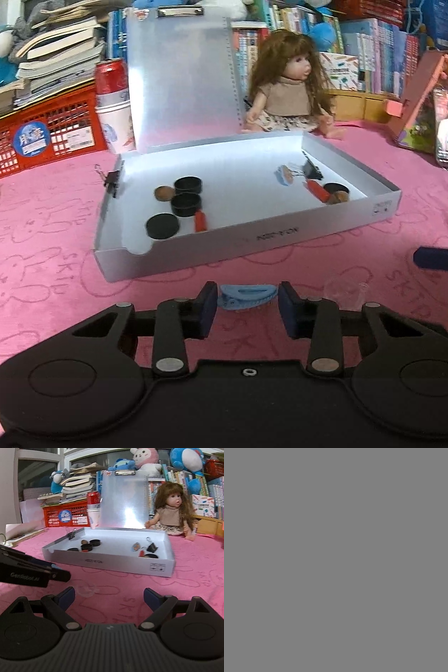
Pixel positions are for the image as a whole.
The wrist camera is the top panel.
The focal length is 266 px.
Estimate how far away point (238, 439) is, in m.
0.037
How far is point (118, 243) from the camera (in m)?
0.222
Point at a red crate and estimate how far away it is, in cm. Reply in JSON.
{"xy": [38, 138], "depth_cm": 42.0}
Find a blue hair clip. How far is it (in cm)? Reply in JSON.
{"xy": [246, 296], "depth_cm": 15.7}
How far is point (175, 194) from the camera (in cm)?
29.7
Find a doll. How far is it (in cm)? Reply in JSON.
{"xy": [286, 96], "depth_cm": 49.2}
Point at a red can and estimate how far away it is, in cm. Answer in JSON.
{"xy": [111, 76], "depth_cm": 36.4}
